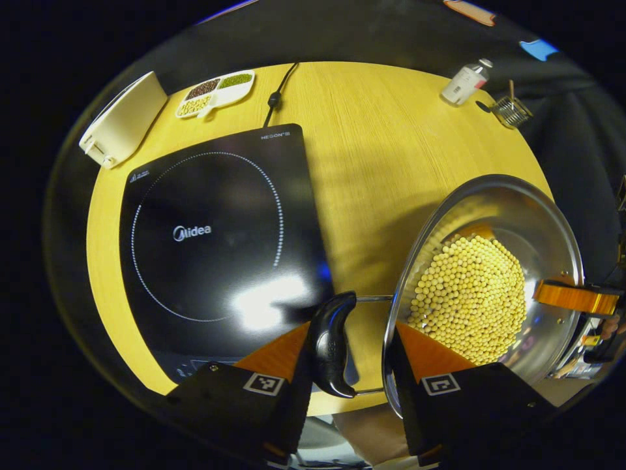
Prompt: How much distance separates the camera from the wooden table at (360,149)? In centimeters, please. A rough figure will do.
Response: About 22 centimeters.

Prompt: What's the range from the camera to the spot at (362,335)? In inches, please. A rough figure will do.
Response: About 7 inches.

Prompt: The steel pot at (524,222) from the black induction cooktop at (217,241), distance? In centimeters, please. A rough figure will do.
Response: About 30 centimeters.

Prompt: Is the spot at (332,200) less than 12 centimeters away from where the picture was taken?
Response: Nope.

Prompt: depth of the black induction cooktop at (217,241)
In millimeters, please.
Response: About 163 millimeters.

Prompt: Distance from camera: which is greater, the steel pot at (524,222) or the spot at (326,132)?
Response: The spot at (326,132).

